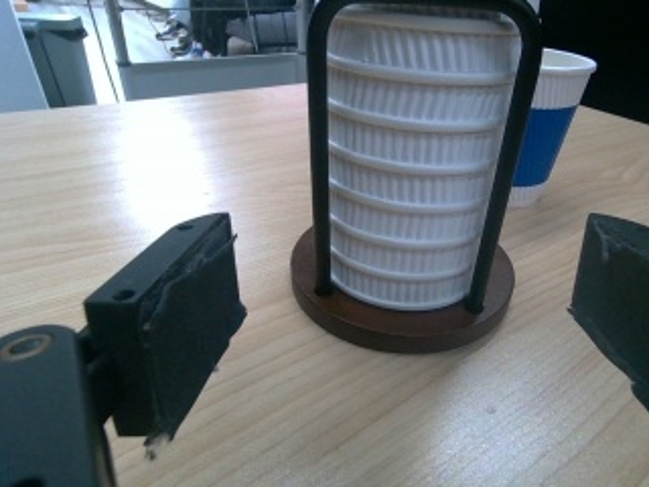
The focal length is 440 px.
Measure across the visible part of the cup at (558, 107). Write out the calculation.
Actual size ≈ 9.6 cm
Edge pixels: (536, 199), (571, 53)
Size in pixels = √((571 − 536)² + (199 − 53)²) = 150 px
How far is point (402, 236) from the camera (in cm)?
16.5
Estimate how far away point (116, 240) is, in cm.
23.5
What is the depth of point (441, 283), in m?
0.18
